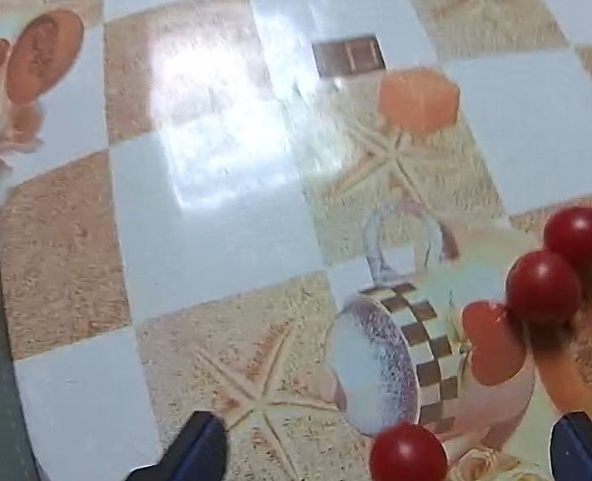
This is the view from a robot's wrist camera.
Distance of the spot at (570, 153) relative to the spot at (250, 91), in centimetres? Tell me briefly.
Answer: The spot at (250, 91) and the spot at (570, 153) sit about 12.0 centimetres from each other.
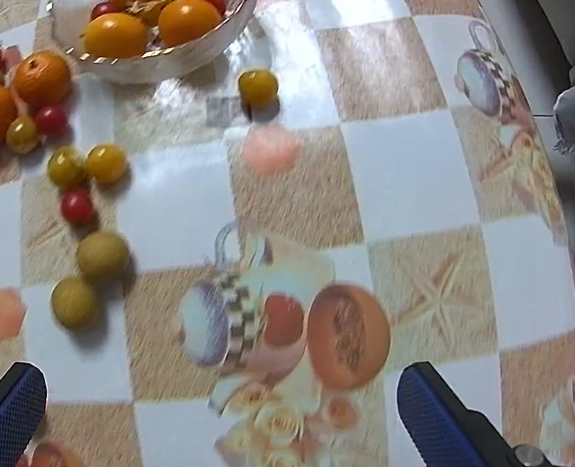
Distance of the spot at (266, 197) relative to the spot at (270, 46), in centimetres? Tell me briefly.
Answer: The spot at (270, 46) and the spot at (266, 197) sit about 9.5 centimetres from each other.
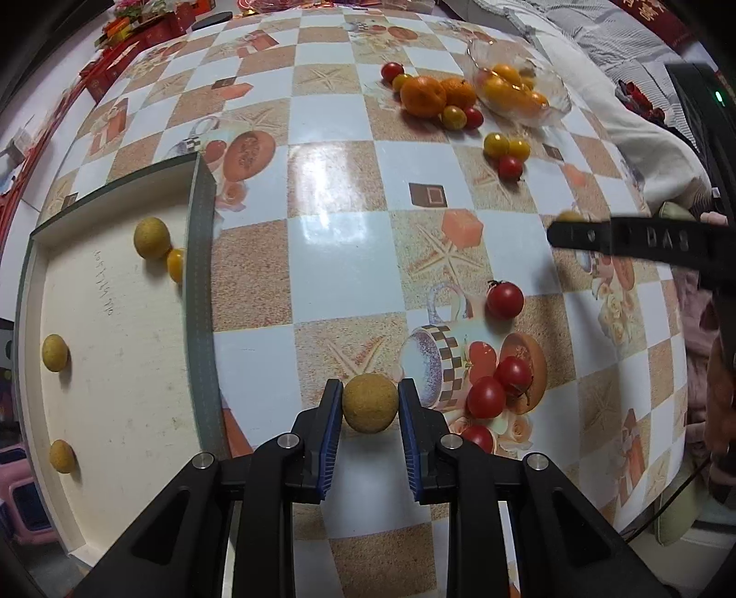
Distance of the spot at (167, 392) relative to the spot at (377, 169), in centimetres? Tell me briefly.
Answer: The spot at (377, 169) and the spot at (167, 392) sit about 19.8 centimetres from each other.
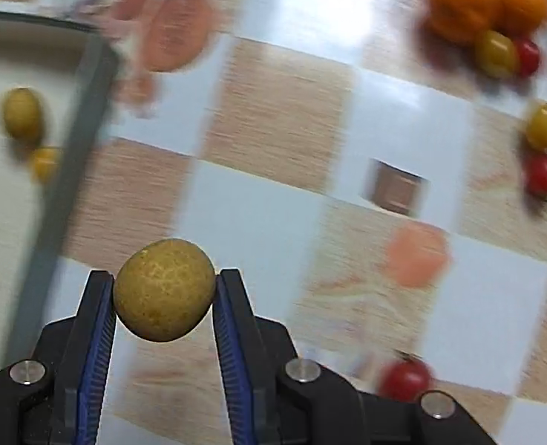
Distance of the spot at (341, 91) relative to the spot at (56, 420), in centimetres? Tell me briefly.
Answer: The spot at (56, 420) and the spot at (341, 91) sit about 18.7 centimetres from each other.
